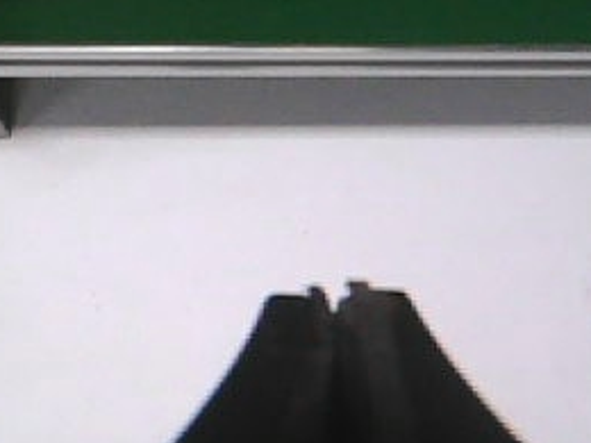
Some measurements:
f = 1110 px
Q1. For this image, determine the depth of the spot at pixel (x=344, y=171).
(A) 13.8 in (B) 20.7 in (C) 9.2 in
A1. (A) 13.8 in

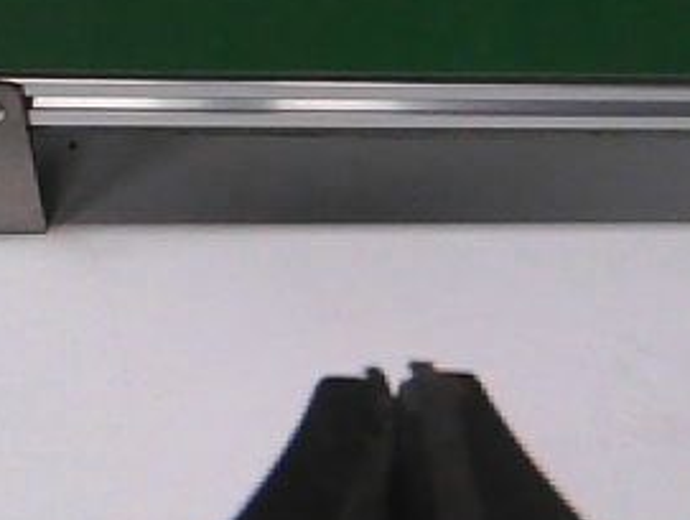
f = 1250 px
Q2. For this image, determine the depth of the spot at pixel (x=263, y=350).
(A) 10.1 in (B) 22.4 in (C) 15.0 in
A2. (C) 15.0 in

